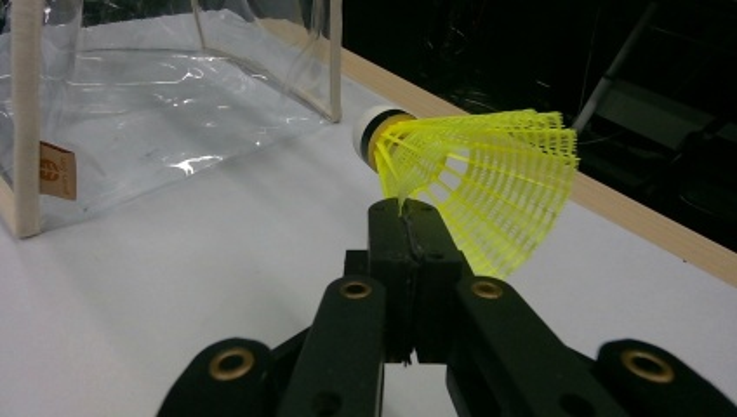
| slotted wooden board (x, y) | No slotted wooden board in this image |
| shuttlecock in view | True |
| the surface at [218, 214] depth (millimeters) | 251 |
